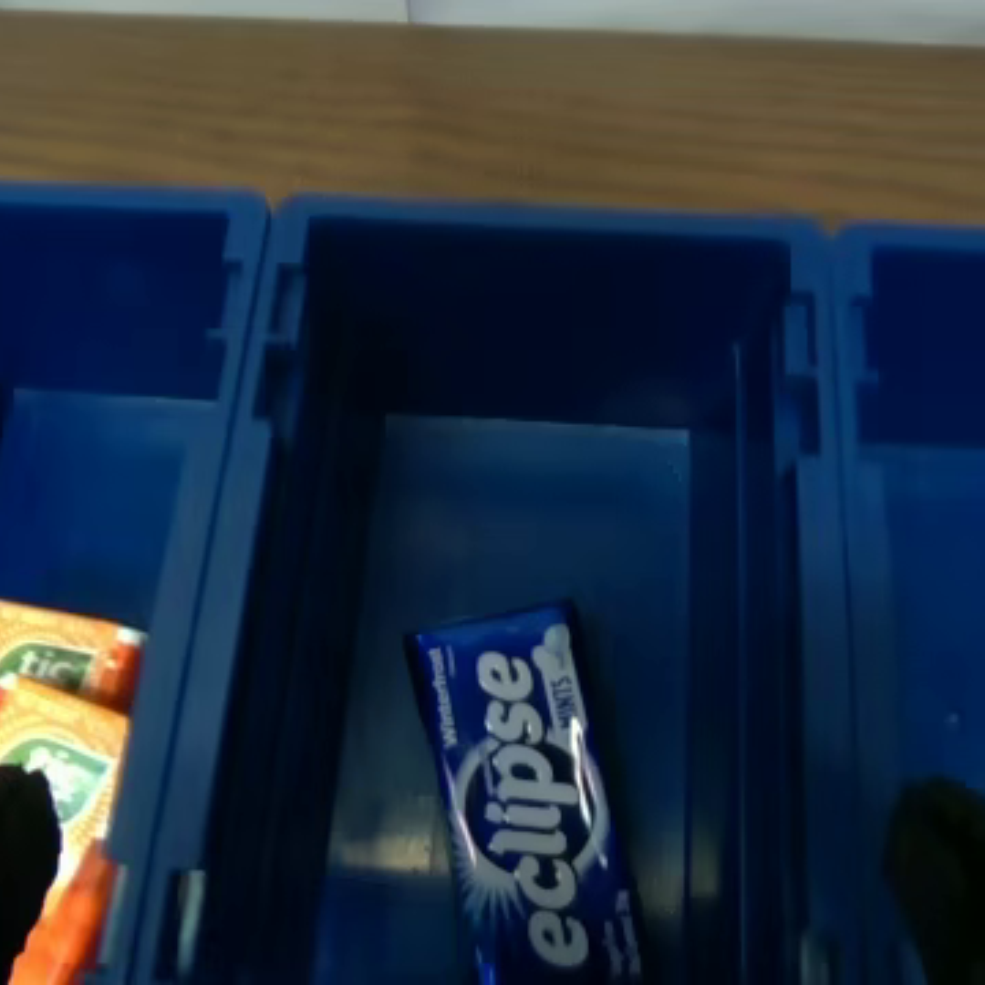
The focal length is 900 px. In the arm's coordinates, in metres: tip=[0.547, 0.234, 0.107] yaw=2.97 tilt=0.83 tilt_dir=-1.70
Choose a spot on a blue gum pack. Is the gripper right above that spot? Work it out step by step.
Blue gum pack: at (529, 781)
Spot straight below the gripper: (503, 794)
Offset right in the picture ≈ 0.006 m
Offset up in the picture ≈ 0.003 m
Picture right, in the arm's axes = (cos(yaw), sin(yaw)) = (cos(2.97), sin(2.97)) = (-0.985, 0.171)
Picture up, in the arm's axes = (-sin(yaw), cos(yaw)) = (-0.171, -0.985)
Move = offset right · picture right + offset up · picture up = 0.006 · (-0.985, 0.171) + 0.003 · (-0.171, -0.985) = (-0.006, -0.002) m
Target = tip + move = (0.547, 0.234) + (-0.006, -0.002) = (0.541, 0.232) m
Length of the move = √((-0.006)² + (-0.002)²) = 0.006 m
Lined up (within 0.02 m)? 0.006 < 0.02, so yes
